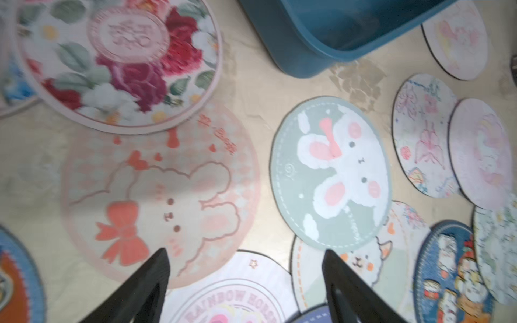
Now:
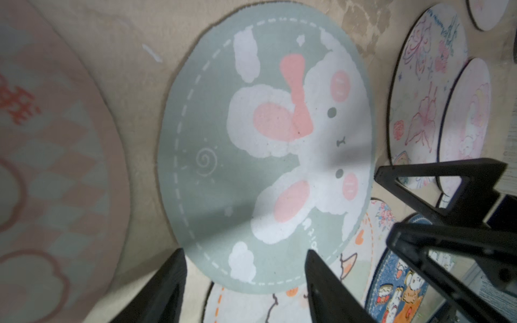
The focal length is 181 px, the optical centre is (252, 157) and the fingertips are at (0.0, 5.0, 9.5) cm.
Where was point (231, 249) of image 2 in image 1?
[304, 217]
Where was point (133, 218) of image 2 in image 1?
[260, 195]
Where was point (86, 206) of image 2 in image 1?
[246, 186]
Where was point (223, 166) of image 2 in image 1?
[296, 172]
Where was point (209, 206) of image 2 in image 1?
[291, 191]
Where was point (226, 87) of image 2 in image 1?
[296, 136]
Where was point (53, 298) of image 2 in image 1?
[235, 225]
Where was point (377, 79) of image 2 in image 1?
[380, 123]
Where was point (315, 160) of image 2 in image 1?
[345, 170]
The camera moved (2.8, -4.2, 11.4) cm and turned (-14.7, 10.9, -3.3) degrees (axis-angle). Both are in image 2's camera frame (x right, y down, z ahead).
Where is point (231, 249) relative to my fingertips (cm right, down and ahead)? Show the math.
In image 1: (304, 217)
Lens distortion: small
Without the rotation = (304, 217) rotated by (14.7, -10.9, 3.3) degrees = (265, 169)
Shift in y = 169 - 249 = -80 px
Pixels from centre = 169 - 157 = 12 px
Depth = (focal length * move down - pixels from centre * move ahead) / shift = (181 * (-4.2) - 12 * 11.4) / (-80) = (-760.2 - 136.8) / (-80) = -897 / (-80) = 11.2 cm
Right of the camera ~ -1.3 cm
Down from the camera ~ 5.3 cm
From the fingertips = (right, down, depth) - fingertips = (-1.3, 5.3, 11.2) - (0.0, 5.0, 9.5) = (-1.3, 0.3, 1.7) cm
Would the fingertips close on that exact spot? maybe
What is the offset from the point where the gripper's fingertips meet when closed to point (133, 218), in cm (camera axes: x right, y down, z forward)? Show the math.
In image 1: (260, 195)
Lens distortion: small
Without the rotation = (260, 195) rotated by (14.7, -10.9, 3.3) degrees = (225, 147)
Shift in x = 225 - 133 = 92 px
Pixels from centre = 225 - 252 = -27 px
Depth = (focal length * move right - pixels from centre * move ahead) / shift = (181 * 2.8 - (-27) * 11.4) / 92 = (506.8 - (-307.8)) / 92 = 814.6 / 92 = 8.9 cm
Right of the camera ~ -5.9 cm
Down from the camera ~ 2.8 cm
From the fingertips = (right, down, depth) - fingertips = (-5.9, 2.8, 8.9) - (0.0, 5.0, 9.5) = (-5.9, -2.2, -0.6) cm
Would the fingertips close on that exact spot? no
